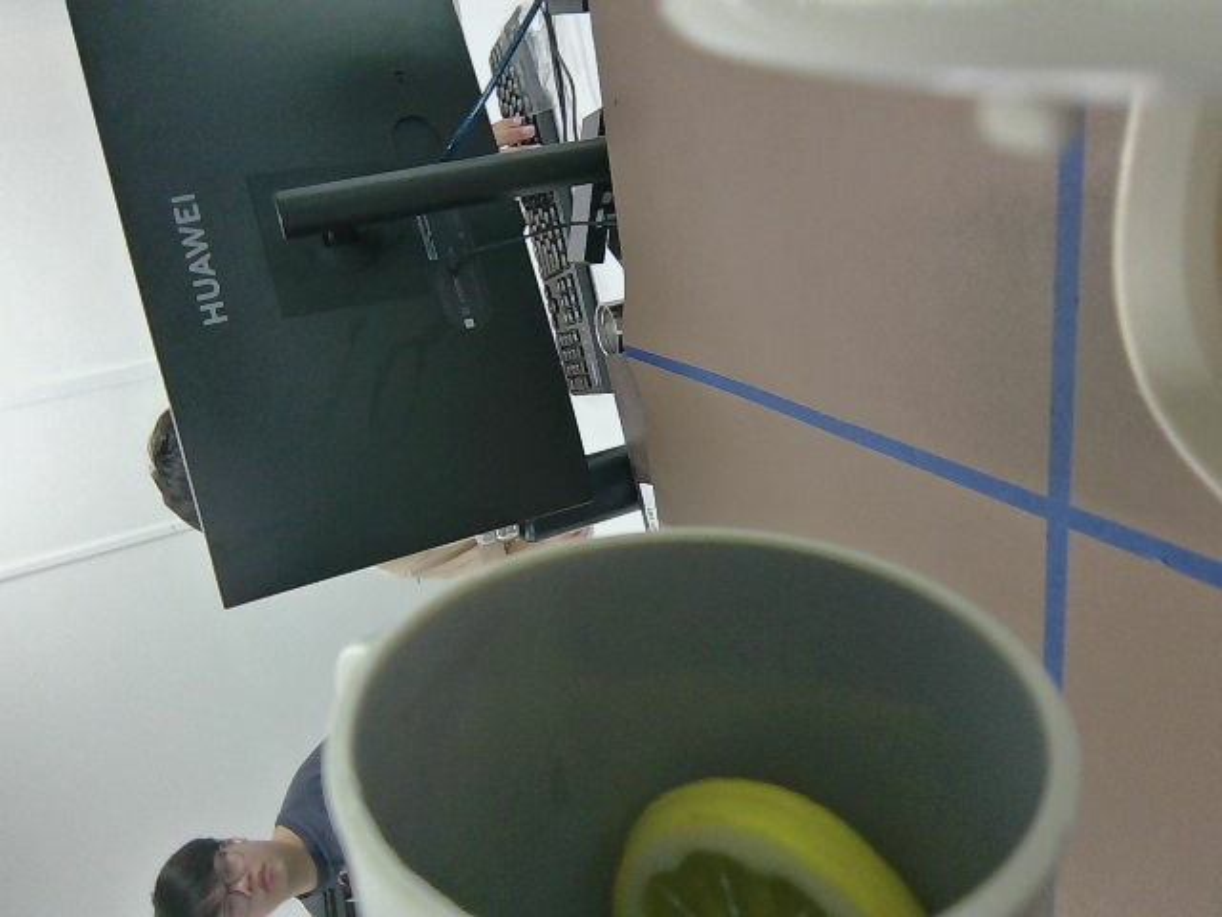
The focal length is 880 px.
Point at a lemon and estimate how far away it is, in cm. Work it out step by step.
Pixel: (764, 860)
Endpoints: (625, 848), (873, 848)
Size in pixels = 873 - 625 = 248 px
Physical size ≈ 4.1 cm
Depth = focal length × physical size / size in pixels = 880 × 4.1 / 248 = 14.5 cm
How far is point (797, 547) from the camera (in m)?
0.144
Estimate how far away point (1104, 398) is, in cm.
31.8
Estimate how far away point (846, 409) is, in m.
0.463
